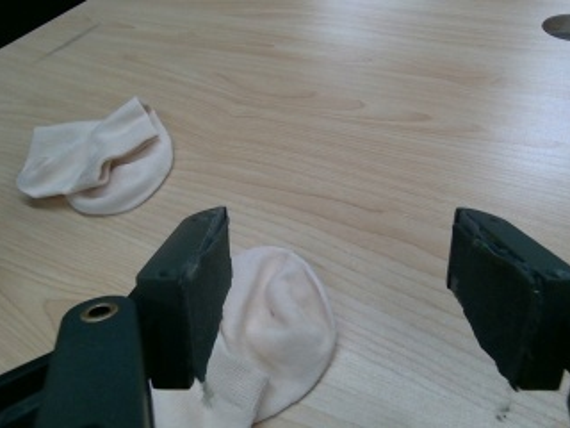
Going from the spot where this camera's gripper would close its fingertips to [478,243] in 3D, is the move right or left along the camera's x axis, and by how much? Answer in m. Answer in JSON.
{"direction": "right", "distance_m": 0.025}

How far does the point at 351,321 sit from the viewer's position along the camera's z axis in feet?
0.606

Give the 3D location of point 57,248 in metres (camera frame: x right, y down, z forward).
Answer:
(-0.138, 0.021, 0.243)

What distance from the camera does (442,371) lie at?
6.43 inches

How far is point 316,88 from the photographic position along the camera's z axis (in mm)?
313

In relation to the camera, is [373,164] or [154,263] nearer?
[154,263]

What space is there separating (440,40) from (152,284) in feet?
1.155

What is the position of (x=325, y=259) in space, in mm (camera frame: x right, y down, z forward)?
(22, 25, 209)

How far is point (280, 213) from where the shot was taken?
235mm

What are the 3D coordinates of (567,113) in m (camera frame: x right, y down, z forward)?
(0.194, -0.069, 0.252)

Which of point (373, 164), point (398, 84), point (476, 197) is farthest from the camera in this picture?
point (398, 84)

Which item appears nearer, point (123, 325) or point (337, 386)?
point (123, 325)

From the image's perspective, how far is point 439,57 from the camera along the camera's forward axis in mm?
317

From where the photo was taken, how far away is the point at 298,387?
0.168 metres

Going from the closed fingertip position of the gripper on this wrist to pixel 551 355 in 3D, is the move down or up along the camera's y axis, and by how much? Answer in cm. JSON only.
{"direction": "down", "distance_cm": 1.9}

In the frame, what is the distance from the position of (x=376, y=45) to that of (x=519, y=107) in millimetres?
139

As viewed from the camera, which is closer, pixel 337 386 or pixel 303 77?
pixel 337 386

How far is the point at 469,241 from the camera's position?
83 mm

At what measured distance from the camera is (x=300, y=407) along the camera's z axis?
16.4 cm

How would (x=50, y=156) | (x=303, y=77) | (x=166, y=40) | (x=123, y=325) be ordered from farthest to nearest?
(x=166, y=40), (x=303, y=77), (x=50, y=156), (x=123, y=325)

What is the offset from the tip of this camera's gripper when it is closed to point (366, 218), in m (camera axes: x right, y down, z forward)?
(0.031, -0.004, 0.111)

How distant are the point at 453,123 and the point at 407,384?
0.181 metres

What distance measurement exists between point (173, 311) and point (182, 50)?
372 mm

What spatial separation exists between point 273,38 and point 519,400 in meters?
0.352

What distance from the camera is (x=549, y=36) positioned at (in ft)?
1.032

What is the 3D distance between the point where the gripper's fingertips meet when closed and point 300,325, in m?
0.087

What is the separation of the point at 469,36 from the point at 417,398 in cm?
31.2
